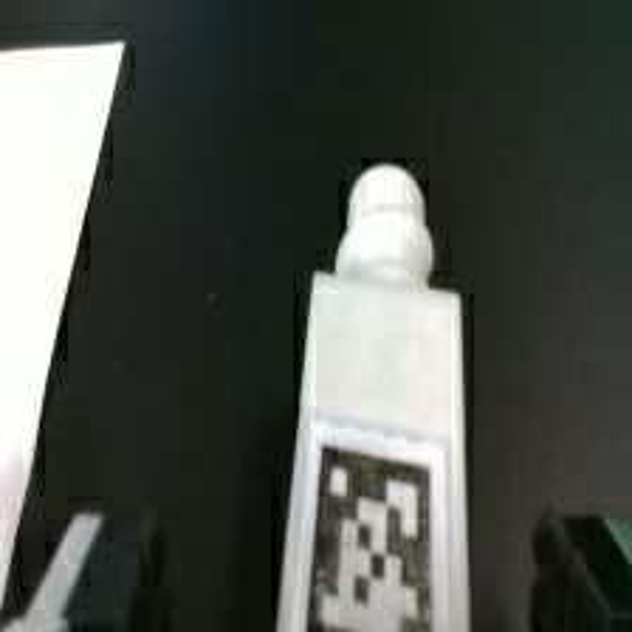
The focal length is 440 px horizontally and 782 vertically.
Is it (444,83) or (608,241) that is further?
(444,83)

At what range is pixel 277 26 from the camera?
0.180m

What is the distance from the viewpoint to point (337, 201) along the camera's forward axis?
146 millimetres

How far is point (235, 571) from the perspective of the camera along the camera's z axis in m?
0.105

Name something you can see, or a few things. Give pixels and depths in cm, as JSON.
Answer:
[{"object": "white leg", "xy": [376, 396], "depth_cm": 8.5}]

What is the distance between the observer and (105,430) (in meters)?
0.119

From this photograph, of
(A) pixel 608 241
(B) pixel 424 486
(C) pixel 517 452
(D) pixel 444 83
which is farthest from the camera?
(D) pixel 444 83

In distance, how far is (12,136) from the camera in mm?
160

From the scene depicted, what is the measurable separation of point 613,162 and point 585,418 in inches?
2.39

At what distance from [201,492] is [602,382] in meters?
0.107

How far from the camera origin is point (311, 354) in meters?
0.089

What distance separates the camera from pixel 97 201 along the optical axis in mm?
148

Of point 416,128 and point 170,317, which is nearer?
point 170,317

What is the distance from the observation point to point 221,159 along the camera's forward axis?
6.06 inches

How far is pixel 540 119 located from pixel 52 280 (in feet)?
0.535

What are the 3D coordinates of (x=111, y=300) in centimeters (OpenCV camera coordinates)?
(-6.3, -0.2, 13.4)

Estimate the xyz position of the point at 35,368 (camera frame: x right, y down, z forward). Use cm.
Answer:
(-8.1, 0.9, 12.6)

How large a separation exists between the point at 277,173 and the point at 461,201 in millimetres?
61
